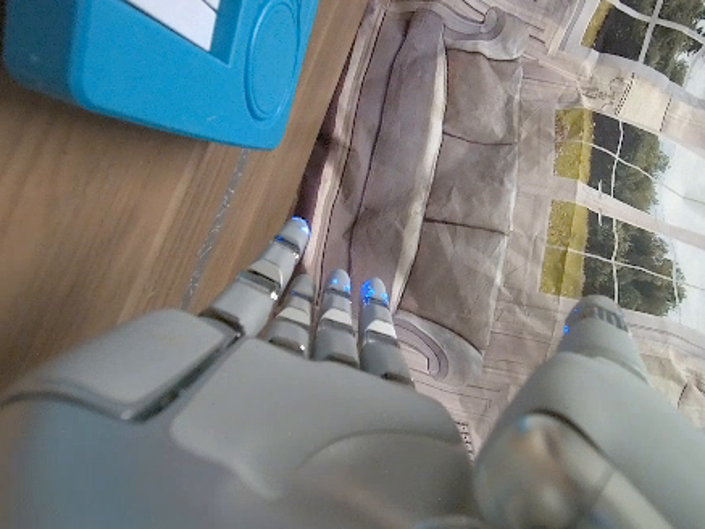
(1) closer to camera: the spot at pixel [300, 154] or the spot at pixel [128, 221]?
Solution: The spot at pixel [128, 221].
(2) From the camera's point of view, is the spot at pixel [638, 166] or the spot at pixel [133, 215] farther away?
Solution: The spot at pixel [638, 166].
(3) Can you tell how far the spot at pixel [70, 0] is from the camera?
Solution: 10.6 centimeters.
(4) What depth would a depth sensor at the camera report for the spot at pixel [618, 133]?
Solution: 64.0 centimeters.
